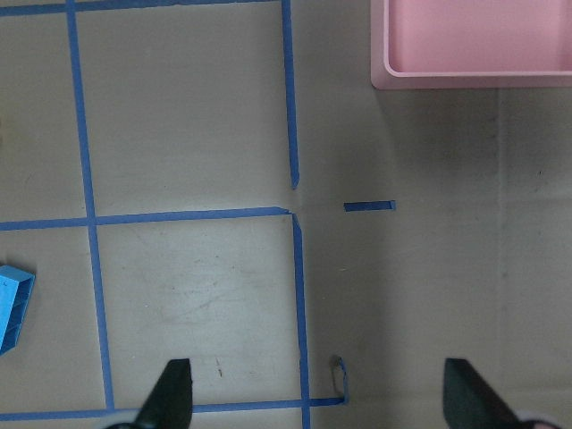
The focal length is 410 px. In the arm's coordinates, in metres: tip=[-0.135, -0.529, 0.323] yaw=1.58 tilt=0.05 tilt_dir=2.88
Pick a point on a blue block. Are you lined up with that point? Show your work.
Blue block: at (16, 281)
Where the gripper would land: (297, 247)
Error right in the picture: about -0.316 m
Error up in the picture: about -0.027 m
Picture right, in the arm's axes = (cos(yaw), sin(yaw)) = (cos(1.58), sin(1.58)) = (-0.009, 1.000)
Picture up, in the arm's axes = (-sin(yaw), cos(yaw)) = (-1.000, -0.009)
Move = error right * picture right + error up * picture up = -0.316 * (-0.009, 1.000) + (-0.027) * (-1.000, -0.009) = (0.030, -0.316) m
Target = tip + move = (-0.135, -0.529) + (0.030, -0.316) = (-0.105, -0.845) m
Distance to move = sqrt(0.030^2 + (-0.316)^2) = 0.317 m
Lined up (within 0.02 m)? 0.317 >= 0.02, so no
